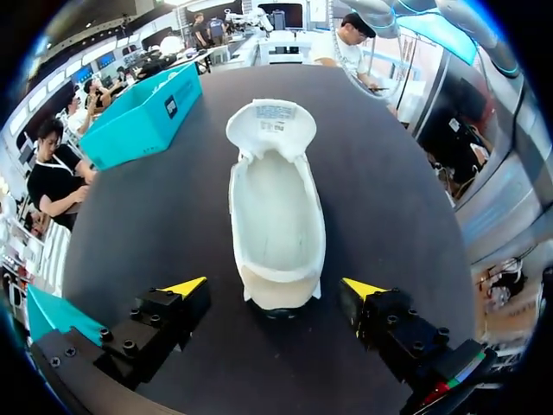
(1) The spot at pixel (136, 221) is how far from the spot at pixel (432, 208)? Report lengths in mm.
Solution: 575 millimeters
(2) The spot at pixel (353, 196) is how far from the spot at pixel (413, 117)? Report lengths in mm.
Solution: 1884 millimeters
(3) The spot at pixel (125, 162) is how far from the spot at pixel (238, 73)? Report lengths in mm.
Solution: 600 millimeters
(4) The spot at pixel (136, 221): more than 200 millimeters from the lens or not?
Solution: yes
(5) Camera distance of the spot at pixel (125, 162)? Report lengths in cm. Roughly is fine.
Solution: 37 centimeters
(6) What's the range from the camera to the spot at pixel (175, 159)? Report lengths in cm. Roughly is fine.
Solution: 35 centimeters
